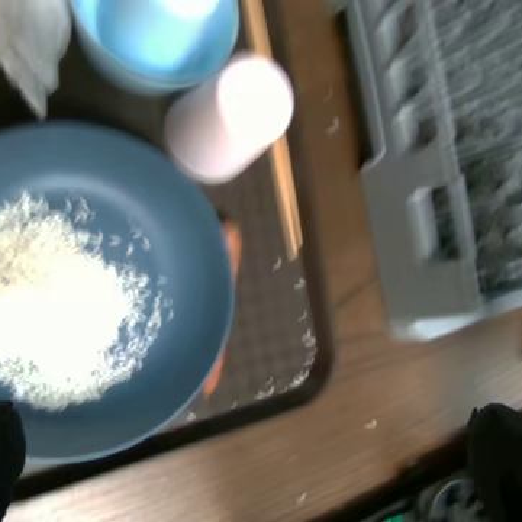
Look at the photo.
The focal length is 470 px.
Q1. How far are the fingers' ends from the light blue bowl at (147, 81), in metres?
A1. 0.287

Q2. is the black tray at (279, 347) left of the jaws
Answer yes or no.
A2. no

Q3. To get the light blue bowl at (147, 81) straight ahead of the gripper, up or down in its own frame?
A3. up

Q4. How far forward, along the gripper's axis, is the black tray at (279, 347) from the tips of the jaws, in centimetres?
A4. 25.4

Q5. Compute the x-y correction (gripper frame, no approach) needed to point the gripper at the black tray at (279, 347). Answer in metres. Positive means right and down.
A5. [0.028, 0.167]

